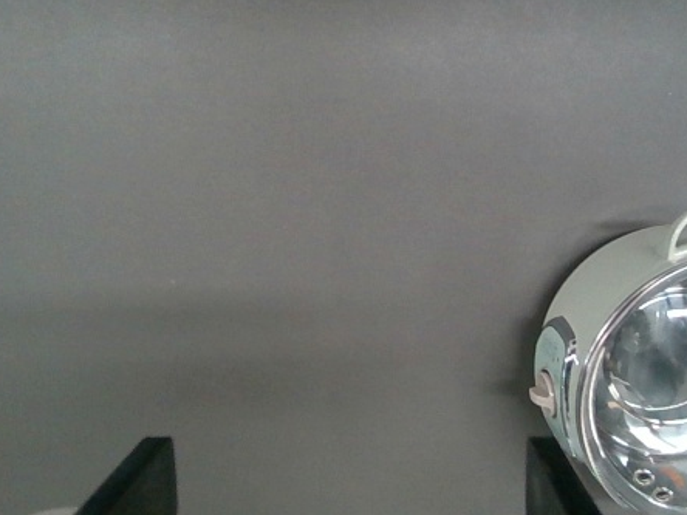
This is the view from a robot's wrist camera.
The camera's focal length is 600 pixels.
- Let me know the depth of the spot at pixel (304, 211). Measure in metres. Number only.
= 0.574
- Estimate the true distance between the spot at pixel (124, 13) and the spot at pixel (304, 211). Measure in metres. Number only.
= 0.241
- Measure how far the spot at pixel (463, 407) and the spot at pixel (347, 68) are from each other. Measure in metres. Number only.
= 0.350
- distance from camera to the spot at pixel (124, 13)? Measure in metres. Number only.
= 0.548
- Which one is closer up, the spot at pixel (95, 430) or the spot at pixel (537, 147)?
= spot at pixel (537, 147)
